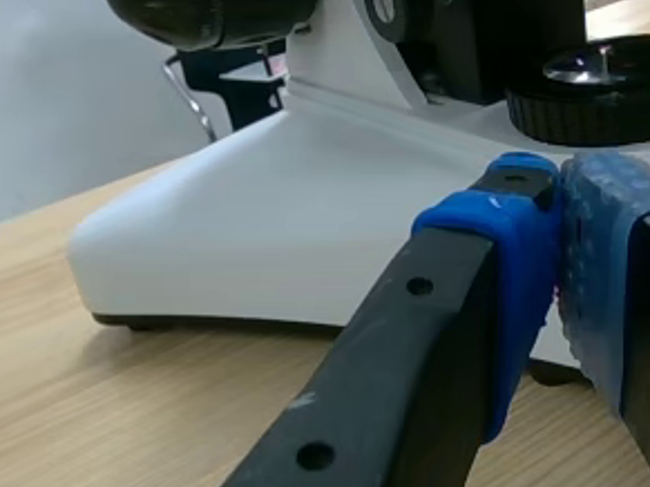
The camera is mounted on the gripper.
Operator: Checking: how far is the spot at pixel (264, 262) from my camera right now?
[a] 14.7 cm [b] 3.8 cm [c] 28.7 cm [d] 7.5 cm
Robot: c
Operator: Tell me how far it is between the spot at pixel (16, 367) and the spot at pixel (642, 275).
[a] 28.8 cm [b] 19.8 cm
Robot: a
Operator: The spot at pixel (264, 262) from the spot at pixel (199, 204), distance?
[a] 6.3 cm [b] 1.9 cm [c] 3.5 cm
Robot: c
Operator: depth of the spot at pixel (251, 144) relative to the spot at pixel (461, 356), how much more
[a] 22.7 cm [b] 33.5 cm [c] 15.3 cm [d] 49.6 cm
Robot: a
